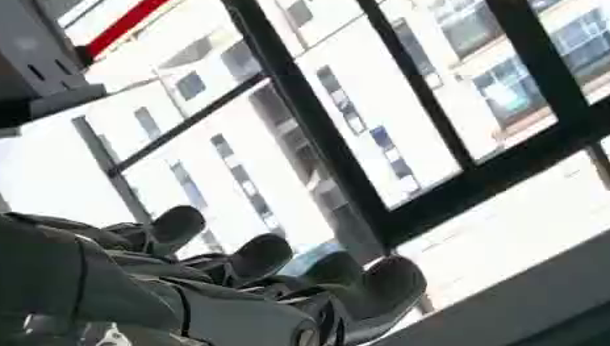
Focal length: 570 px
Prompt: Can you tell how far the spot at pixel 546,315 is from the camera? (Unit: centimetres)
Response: 262.3 cm

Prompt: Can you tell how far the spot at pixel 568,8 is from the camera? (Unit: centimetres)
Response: 279.5 cm

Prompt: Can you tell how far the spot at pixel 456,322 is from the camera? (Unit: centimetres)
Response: 274.9 cm

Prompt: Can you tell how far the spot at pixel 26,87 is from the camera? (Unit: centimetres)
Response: 107.8 cm

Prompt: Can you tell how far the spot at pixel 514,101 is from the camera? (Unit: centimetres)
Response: 302.1 cm

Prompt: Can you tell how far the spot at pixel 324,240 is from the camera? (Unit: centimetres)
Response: 342.1 cm

